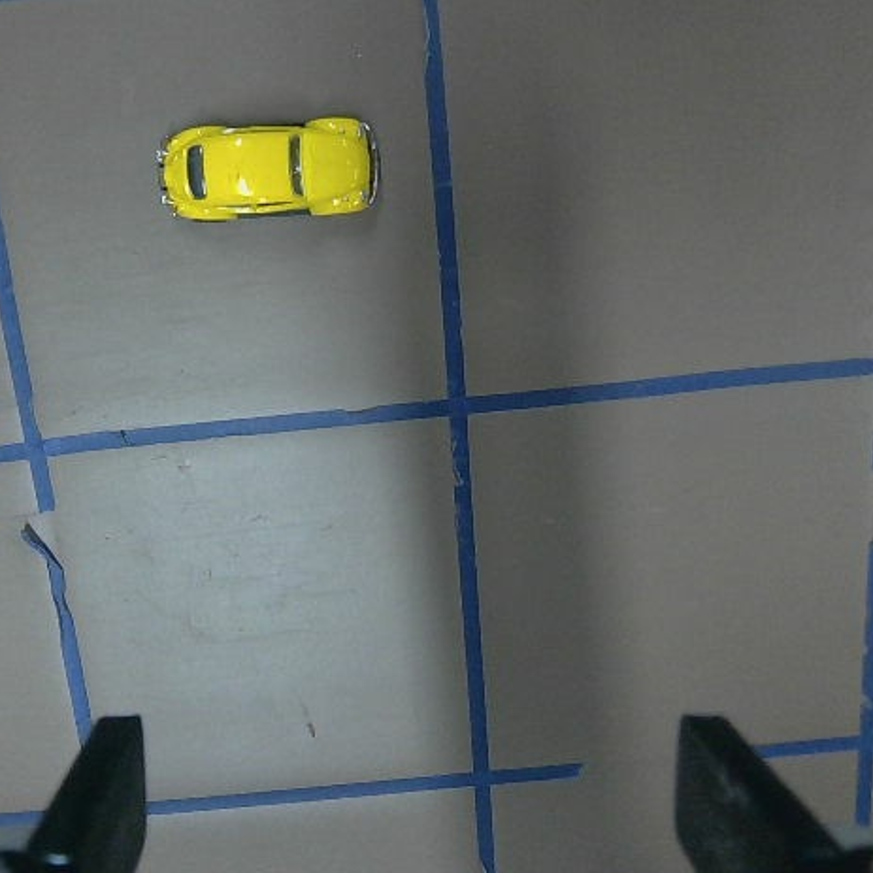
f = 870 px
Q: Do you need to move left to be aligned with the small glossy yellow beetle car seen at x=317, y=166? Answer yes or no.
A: Yes.
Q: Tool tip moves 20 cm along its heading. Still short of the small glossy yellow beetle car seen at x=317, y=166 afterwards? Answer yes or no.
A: Yes.
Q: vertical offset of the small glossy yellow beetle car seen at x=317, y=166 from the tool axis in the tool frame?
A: 15.4 cm up.
